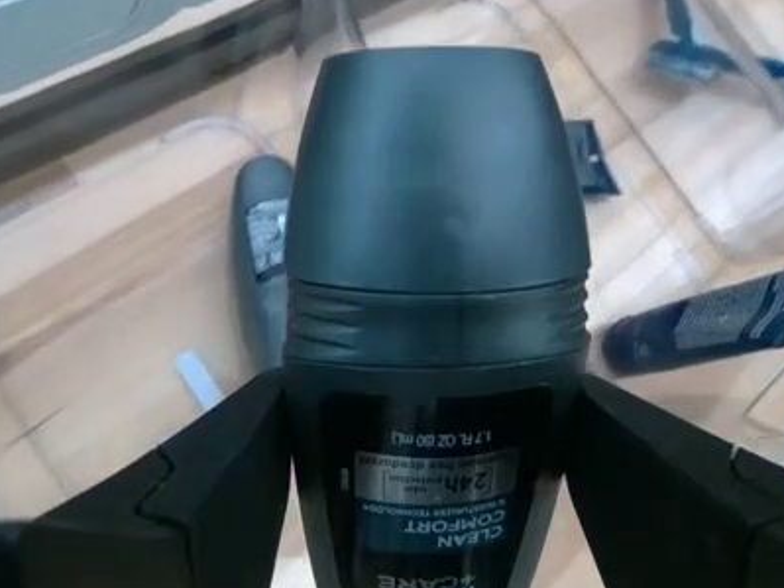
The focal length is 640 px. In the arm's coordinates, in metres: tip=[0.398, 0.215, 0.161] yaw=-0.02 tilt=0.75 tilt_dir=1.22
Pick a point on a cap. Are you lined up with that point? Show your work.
Cap: at (439, 150)
Going straight down, the gripper lands at: (429, 404)
Gap right in the picture ≈ -0.012 m
Gap up in the picture ≈ 0.025 m
Picture right, in the arm's axes = (cos(yaw), sin(yaw)) = (cos(-0.02), sin(-0.02)) = (1.000, -0.020)
Picture up, in the arm's axes = (-sin(yaw), cos(yaw)) = (0.020, 1.000)
Move = gap right × picture right + gap up × picture up = -0.012 × (1.000, -0.020) + 0.025 × (0.020, 1.000) = (-0.011, 0.025) m
New position = tip + move = (0.398, 0.215) + (-0.011, 0.025) = (0.387, 0.240) m
Distance to move = √((-0.011)² + 0.025²) = 0.027 m
Lined up (within 0.02 m)? 0.027 ≥ 0.02, so no
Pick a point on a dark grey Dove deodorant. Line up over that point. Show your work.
Dark grey Dove deodorant: at (435, 305)
Going straight down, the gripper lands at: (429, 404)
Gap right in the picture ≈ -0.011 m
Gap up in the picture ≈ 0.006 m
Picture right, in the arm's axes = (cos(yaw), sin(yaw)) = (cos(-0.02), sin(-0.02)) = (1.000, -0.020)
Picture up, in the arm's axes = (-sin(yaw), cos(yaw)) = (0.020, 1.000)
Move = gap right × picture right + gap up × picture up = -0.011 × (1.000, -0.020) + 0.006 × (0.020, 1.000) = (-0.011, 0.006) m
New position = tip + move = (0.398, 0.215) + (-0.011, 0.006) = (0.387, 0.221) m
Distance to move = √((-0.011)² + 0.006²) = 0.013 m
Lined up to begin with (within 0.02 m)? 0.013 < 0.02, so yes
